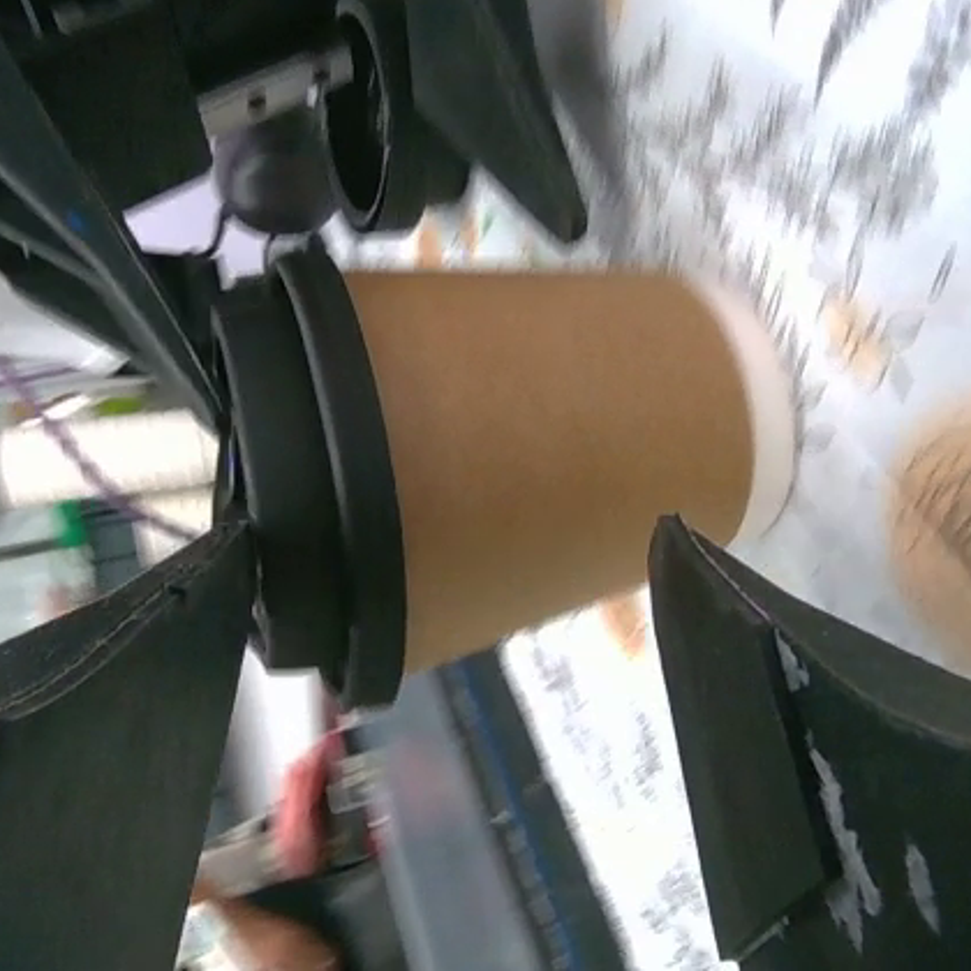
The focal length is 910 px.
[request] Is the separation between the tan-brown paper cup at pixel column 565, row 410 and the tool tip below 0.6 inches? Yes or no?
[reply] no
